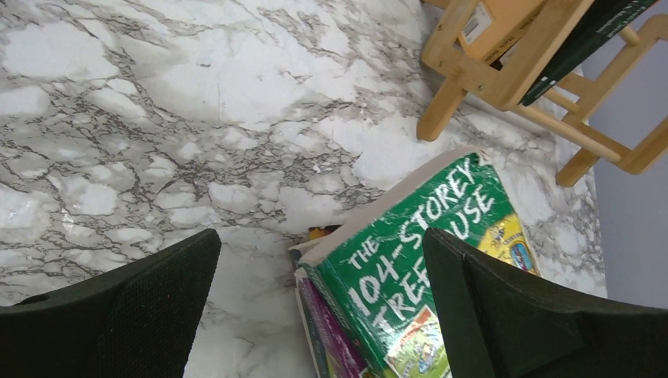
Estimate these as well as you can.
The camera is separated from the top green book at (394, 266) by 18.3 cm.
Measured point to point, pixel (16, 277) and the top green book at (394, 266) are 21.8 cm apart.
In camera coordinates, pixel (16, 277) has a depth of 19.8 cm.
